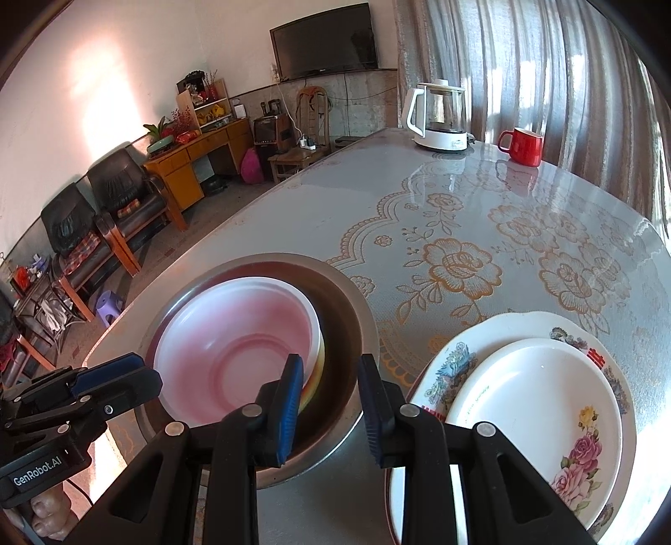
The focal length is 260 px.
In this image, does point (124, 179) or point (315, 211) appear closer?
point (315, 211)

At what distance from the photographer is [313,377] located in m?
0.131

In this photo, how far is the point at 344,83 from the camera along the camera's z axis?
155.2 centimetres

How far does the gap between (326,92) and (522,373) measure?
7.557 feet

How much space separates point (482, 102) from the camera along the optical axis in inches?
41.41

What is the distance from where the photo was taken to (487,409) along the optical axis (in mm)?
123

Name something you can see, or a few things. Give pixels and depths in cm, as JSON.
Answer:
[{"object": "red mug", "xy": [524, 144], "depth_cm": 40.0}, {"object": "white kettle", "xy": [440, 122], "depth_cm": 44.3}]

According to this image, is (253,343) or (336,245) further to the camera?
(336,245)

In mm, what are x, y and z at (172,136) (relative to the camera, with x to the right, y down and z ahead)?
(-1586, -1582, 1894)

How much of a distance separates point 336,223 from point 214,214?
7.510 feet

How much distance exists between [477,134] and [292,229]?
1.664 meters

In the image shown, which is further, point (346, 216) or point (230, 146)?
point (230, 146)

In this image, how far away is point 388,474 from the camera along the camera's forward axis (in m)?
0.101

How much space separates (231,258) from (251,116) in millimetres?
2784

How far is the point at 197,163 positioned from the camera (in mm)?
2388

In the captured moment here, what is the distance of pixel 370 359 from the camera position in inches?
4.47

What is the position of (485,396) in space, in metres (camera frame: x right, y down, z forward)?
(0.095, 0.063, 0.126)

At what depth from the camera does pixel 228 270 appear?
7.89 inches
